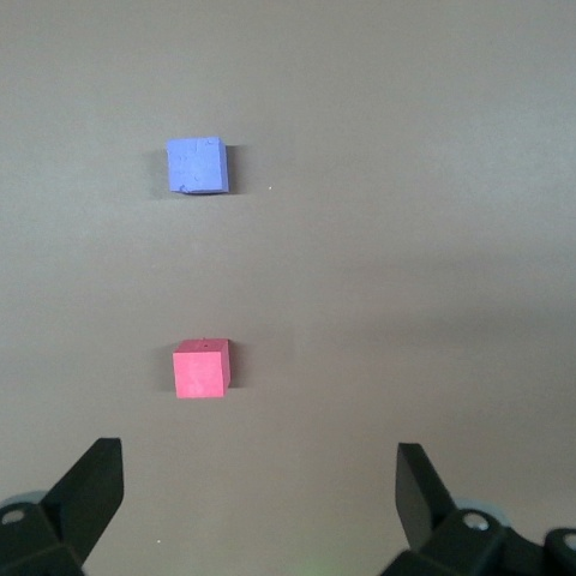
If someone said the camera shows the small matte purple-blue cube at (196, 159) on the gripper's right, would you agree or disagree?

Disagree

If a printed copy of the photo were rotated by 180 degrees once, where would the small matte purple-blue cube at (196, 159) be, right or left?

Right

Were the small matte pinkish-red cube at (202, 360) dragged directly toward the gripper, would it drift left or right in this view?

Right

